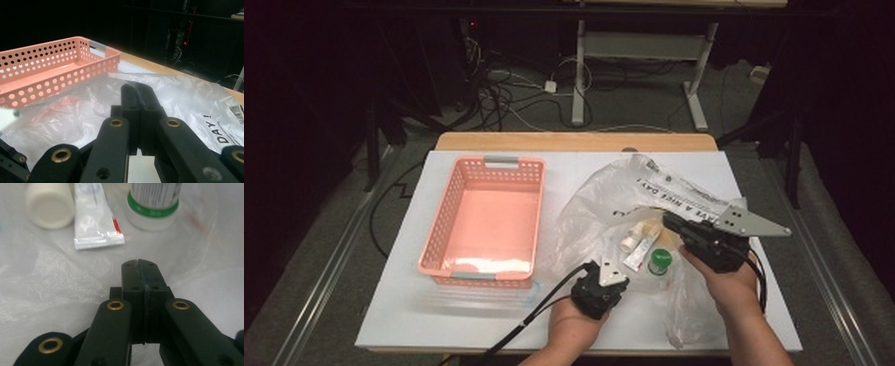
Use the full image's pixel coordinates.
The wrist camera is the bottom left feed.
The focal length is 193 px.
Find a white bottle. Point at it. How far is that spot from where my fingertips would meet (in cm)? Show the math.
Where the fingertips would meet: at (136, 280), depth ~ 10.8 cm
White bottle: at (49, 205), depth ~ 13.0 cm
Ahead = object depth - fingertip depth = 13.0 - 10.8 = 2.2 cm
Right of the fingertips ~ -5.8 cm
Down from the fingertips ~ -5.3 cm
Distance = sqrt(ahead**2 + right**2 + down**2) = sqrt(2.2**2 + (-5.8)**2 + (-5.3)**2) = 8.2 cm
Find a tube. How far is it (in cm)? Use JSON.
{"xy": [95, 218], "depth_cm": 14.3}
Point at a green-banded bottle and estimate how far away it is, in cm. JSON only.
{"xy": [154, 203], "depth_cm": 13.3}
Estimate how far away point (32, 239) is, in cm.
13.3
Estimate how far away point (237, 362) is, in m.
0.04
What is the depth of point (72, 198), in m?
0.15
